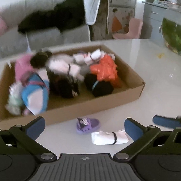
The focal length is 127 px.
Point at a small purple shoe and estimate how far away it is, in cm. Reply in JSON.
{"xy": [88, 125], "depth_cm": 21.4}
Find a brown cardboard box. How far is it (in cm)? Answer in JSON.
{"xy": [92, 110], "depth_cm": 24.5}
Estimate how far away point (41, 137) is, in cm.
21.4
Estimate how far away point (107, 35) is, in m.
1.241
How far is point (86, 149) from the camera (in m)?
0.199
